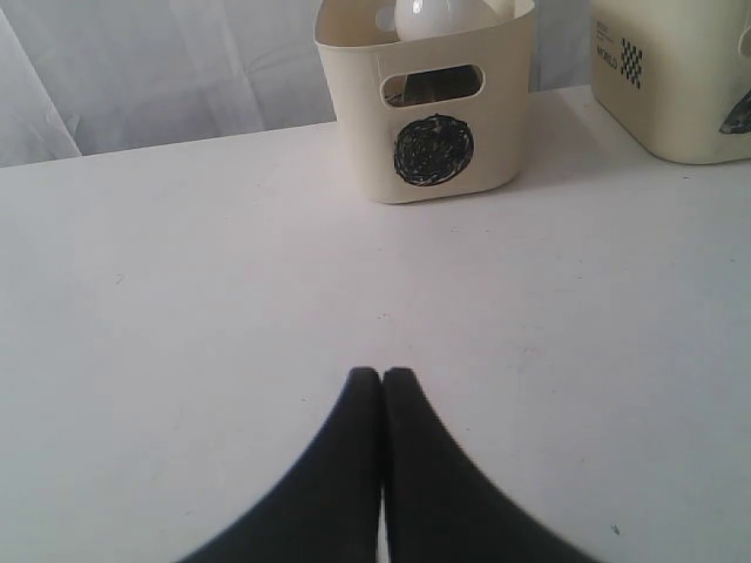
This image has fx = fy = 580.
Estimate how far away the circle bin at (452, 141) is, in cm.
47.2
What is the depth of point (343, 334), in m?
0.385
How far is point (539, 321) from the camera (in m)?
0.369
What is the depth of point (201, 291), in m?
0.454
